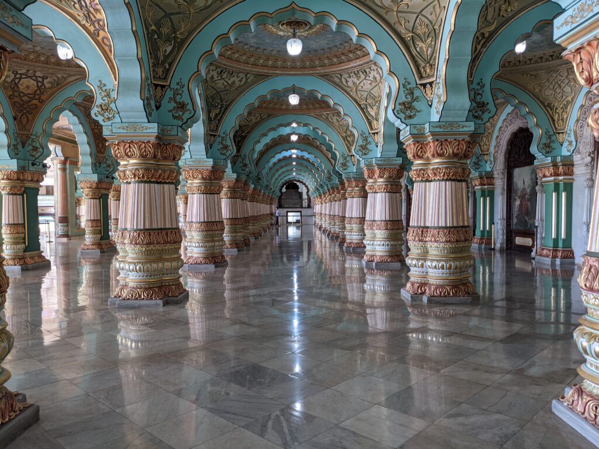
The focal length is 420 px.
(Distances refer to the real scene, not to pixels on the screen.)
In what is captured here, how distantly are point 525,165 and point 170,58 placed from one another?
1242 cm

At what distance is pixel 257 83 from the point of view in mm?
11305

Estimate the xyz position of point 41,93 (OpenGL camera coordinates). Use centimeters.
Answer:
(-685, 349, -1126)

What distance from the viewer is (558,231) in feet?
38.9

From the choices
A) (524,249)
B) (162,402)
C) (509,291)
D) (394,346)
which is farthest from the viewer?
(524,249)

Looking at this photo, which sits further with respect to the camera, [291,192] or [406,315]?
[291,192]

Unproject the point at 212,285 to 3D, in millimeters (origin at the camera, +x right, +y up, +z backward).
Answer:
(-1797, -1252, -8758)

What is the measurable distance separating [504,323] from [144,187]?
5.67 metres

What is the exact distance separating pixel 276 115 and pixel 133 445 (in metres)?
13.6

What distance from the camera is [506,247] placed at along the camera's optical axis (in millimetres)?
15695

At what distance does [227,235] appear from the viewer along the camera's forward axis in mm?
15688

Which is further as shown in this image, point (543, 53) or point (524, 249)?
point (524, 249)

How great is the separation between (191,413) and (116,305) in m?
4.30

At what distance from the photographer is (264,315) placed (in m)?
6.10

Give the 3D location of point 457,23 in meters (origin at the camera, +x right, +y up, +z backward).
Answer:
(2.29, 2.92, -6.15)

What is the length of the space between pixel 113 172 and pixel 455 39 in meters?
14.5

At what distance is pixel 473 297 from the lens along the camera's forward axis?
22.7ft

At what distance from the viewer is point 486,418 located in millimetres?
3010

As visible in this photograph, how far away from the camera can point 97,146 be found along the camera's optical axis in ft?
51.2

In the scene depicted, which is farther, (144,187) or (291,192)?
(291,192)

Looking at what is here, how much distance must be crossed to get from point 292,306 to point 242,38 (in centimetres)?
630

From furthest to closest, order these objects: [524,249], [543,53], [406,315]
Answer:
[524,249] > [543,53] > [406,315]

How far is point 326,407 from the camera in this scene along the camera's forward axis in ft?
10.5
